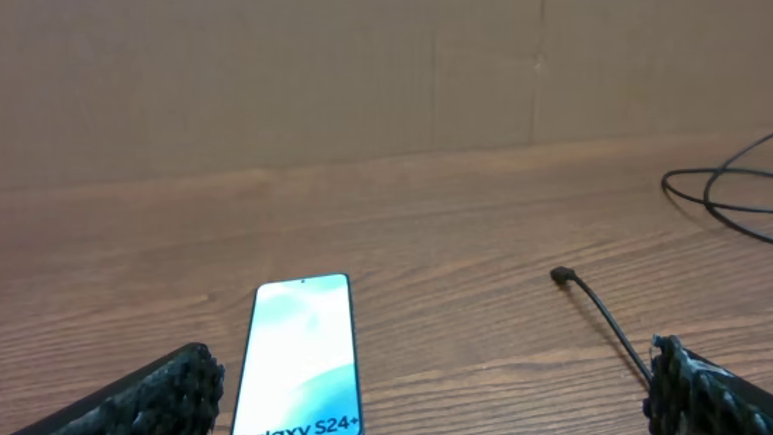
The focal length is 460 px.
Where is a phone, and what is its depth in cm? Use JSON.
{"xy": [299, 414], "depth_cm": 27.0}
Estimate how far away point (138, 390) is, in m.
0.073
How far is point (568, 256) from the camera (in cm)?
42.9
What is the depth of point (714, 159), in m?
0.629
